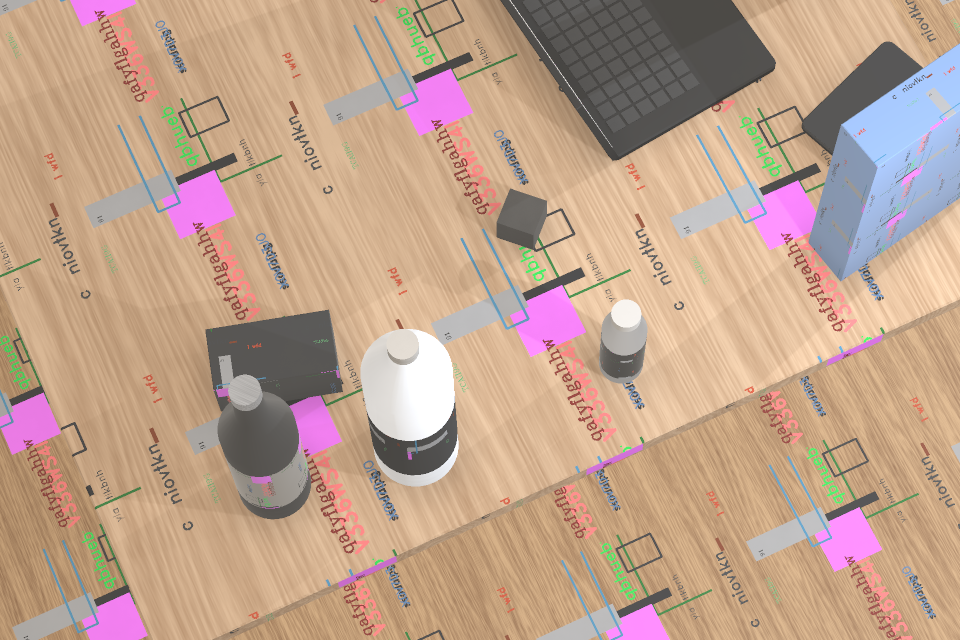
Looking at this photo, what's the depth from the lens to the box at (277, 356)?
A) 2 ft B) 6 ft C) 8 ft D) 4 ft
C
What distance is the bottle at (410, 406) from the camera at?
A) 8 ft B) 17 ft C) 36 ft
A
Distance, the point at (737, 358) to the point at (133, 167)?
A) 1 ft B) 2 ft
B
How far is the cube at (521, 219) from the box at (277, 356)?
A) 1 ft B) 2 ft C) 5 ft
A
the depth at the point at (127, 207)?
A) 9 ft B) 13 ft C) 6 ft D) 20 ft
A
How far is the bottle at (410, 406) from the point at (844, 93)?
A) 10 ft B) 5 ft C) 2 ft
C
